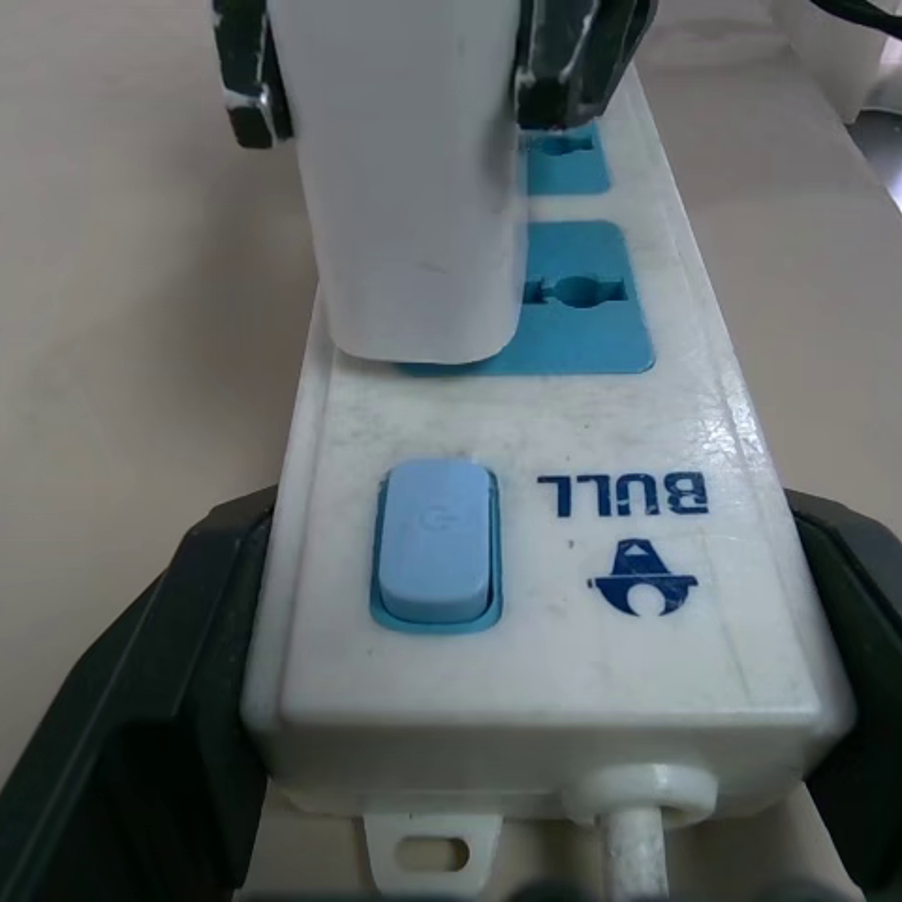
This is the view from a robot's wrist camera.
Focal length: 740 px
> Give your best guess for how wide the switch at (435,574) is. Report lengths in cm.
1.2
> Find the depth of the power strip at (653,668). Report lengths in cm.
7.0
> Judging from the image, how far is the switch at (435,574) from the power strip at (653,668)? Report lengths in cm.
2.2
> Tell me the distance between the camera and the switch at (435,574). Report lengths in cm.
7.3
